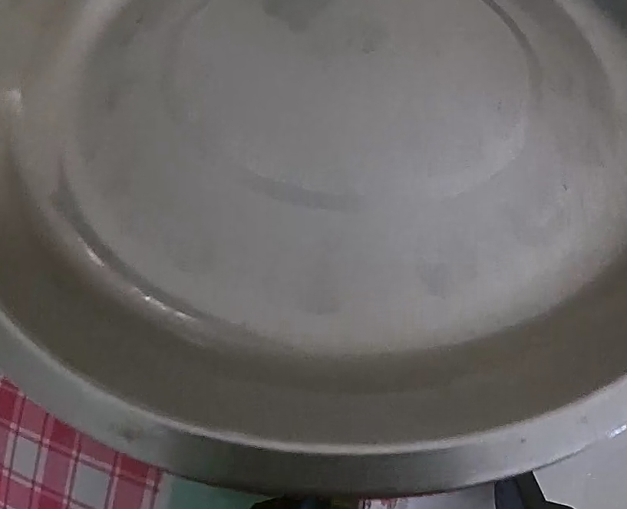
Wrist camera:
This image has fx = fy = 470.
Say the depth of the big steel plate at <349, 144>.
~12.2 cm

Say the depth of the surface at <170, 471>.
~6.3 cm

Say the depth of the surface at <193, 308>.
~10.3 cm

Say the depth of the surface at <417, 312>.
~10.3 cm

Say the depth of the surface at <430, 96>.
~12.8 cm

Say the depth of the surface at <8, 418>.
~12.4 cm

